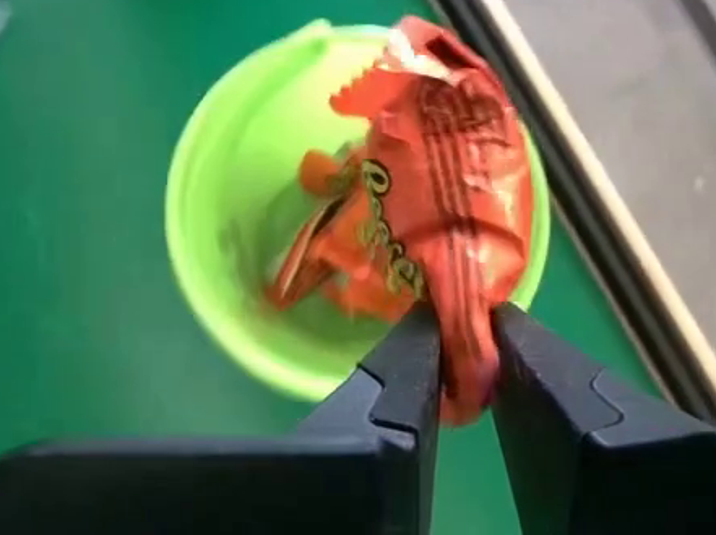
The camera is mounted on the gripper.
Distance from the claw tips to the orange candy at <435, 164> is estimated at 1.4 inches.
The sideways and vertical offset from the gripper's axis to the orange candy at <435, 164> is 0.3 inches to the left and 1.3 inches up.
